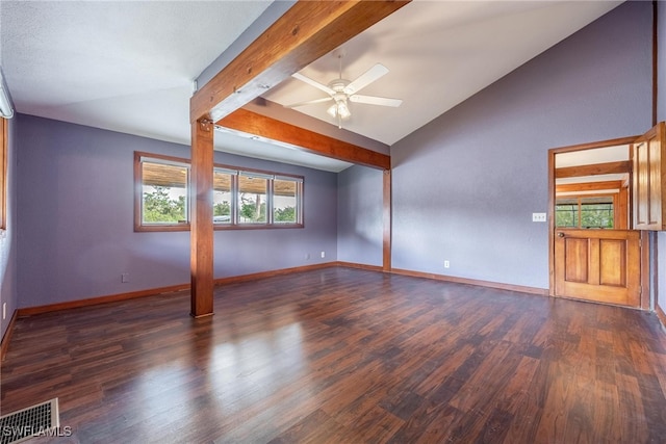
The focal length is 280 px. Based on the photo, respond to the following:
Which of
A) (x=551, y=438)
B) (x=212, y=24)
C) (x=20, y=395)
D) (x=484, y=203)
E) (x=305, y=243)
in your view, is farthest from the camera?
(x=305, y=243)

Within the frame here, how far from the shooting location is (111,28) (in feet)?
6.89

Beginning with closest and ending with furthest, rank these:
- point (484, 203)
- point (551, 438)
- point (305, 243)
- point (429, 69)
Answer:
point (551, 438) < point (429, 69) < point (484, 203) < point (305, 243)

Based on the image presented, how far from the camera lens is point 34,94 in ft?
9.27

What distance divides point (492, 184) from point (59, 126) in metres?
6.10

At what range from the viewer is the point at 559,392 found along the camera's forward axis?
1.78 metres

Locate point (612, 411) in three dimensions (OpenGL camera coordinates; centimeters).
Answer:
(159, -108, -160)

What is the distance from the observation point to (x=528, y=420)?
153 cm

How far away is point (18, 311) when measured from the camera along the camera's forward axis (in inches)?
126

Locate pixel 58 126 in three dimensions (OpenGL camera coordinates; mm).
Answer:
(-3379, 1180, -3480)

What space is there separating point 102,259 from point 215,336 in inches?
93.1

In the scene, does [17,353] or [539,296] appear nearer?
[17,353]

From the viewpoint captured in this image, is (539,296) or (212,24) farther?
(539,296)

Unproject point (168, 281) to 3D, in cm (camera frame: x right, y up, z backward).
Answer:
(-255, -92, -438)

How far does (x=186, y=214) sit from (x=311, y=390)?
385 centimetres

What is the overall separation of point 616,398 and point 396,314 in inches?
72.6

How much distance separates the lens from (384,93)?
408cm

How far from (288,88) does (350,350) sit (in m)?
3.05

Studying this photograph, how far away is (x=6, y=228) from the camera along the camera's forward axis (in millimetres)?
2609

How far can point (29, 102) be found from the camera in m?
2.99

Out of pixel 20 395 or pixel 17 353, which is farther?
pixel 17 353

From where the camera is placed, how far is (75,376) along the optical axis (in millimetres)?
1969

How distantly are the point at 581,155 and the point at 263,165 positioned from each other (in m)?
5.24
